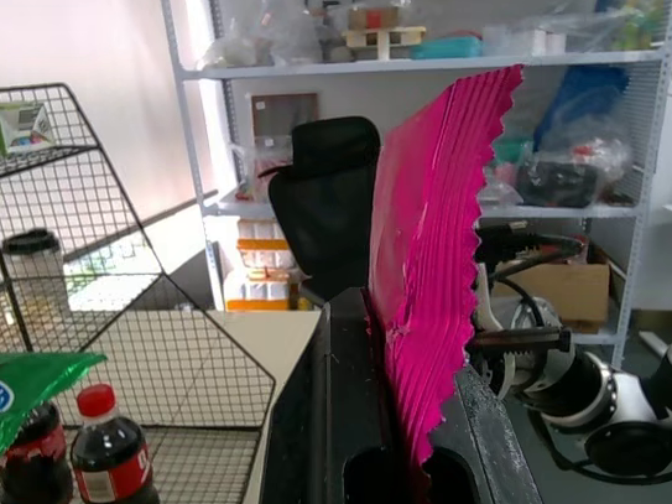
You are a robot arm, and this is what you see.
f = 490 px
Query: Find the distance between the spot at (666, 419) and the camera. Roughly is fine.
Result: approx. 373 mm
Query: Say whether the spot at (442, 98) sits closer to the lens than the spot at (118, 417) does.
Result: yes
Query: How far is the spot at (361, 341) from me, looking through this camera? Roughly is fine.
Result: approx. 76 mm
Query: For this image, determine the depth of the spot at (407, 331). Roughly is fine.
Result: approx. 64 mm
Query: what depth is the spot at (73, 443) at
Roughly is fine.
Result: approx. 377 mm
Query: Give the depth of the spot at (557, 356) relative to the camera. Roughly is fine.
Result: approx. 348 mm
